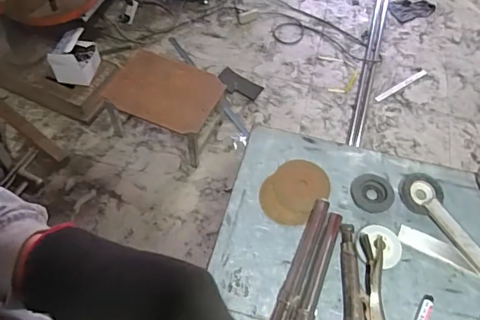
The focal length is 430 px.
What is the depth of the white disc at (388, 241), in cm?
57.8
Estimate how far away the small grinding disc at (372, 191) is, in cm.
62.3
